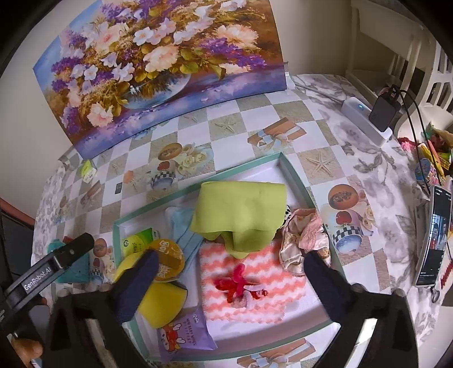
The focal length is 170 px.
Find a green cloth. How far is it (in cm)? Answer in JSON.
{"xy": [243, 209], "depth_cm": 16.5}
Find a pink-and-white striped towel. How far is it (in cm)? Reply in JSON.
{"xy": [255, 300], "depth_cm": 17.4}
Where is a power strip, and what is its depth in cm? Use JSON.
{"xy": [365, 119], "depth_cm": 22.6}
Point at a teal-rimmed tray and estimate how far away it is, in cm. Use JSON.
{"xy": [294, 178], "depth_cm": 21.9}
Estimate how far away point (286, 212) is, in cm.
19.9
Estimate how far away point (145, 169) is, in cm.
30.7
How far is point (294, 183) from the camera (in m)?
0.223
